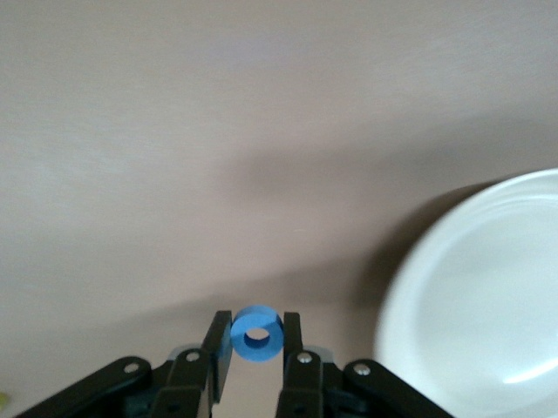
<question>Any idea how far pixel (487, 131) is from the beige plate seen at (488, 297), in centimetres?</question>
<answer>About 10.3 centimetres</answer>
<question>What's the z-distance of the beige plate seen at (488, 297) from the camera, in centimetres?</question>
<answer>About 21.1 centimetres</answer>
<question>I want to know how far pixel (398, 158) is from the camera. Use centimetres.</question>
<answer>About 19.9 centimetres</answer>
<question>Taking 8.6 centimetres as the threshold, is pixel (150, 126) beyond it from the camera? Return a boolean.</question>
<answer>True</answer>
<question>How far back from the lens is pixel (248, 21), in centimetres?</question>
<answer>About 18.5 centimetres</answer>
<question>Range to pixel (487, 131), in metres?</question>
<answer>About 0.198 metres</answer>
